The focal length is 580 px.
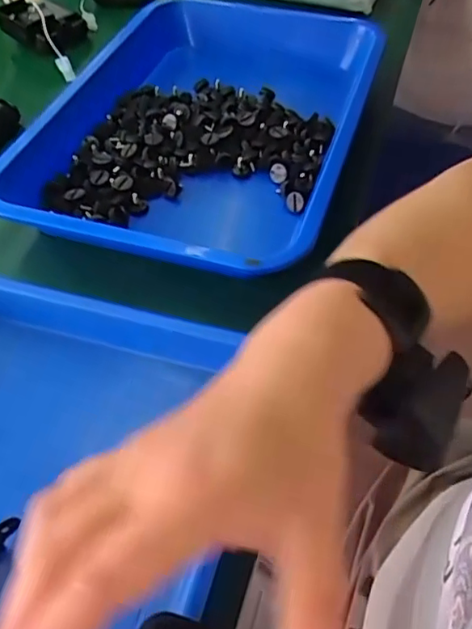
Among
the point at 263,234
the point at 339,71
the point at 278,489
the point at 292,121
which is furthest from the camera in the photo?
the point at 339,71

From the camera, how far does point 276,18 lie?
2.002 ft

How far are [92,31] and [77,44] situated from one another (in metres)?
0.035

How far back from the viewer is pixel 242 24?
62.9cm

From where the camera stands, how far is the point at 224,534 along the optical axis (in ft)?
0.626

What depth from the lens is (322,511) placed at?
0.206 meters

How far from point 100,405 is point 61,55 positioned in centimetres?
40.4

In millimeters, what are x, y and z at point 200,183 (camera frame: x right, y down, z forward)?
(-30, -114, 503)

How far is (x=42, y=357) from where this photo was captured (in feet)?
1.356

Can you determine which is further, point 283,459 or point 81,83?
point 81,83

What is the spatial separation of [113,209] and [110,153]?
0.067 m

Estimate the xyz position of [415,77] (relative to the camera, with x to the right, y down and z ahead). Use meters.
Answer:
(0.286, -0.378, 0.890)

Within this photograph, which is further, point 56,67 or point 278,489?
point 56,67

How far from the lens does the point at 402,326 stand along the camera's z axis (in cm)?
25.9

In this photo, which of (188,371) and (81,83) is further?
(81,83)

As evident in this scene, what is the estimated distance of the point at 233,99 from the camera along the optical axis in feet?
1.825

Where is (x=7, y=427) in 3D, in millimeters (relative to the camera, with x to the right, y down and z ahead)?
(-156, 77, 412)

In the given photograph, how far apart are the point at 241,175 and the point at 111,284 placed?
0.509 feet

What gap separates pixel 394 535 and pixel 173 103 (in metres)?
0.431

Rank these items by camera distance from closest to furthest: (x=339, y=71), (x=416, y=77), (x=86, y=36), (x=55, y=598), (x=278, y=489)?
1. (x=55, y=598)
2. (x=278, y=489)
3. (x=339, y=71)
4. (x=86, y=36)
5. (x=416, y=77)

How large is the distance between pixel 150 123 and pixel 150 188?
0.262 ft

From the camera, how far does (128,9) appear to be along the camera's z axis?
28.03 inches

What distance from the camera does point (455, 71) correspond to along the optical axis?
0.895 meters
